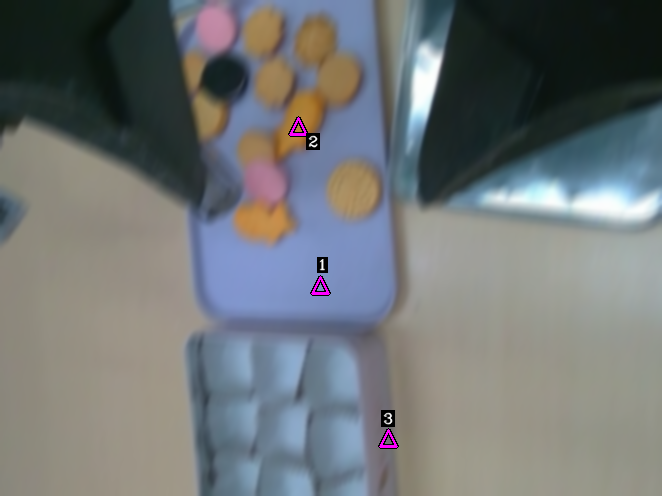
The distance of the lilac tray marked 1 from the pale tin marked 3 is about 0.143 m.
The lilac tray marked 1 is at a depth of 0.440 m.
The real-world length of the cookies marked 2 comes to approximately 0.064 m.
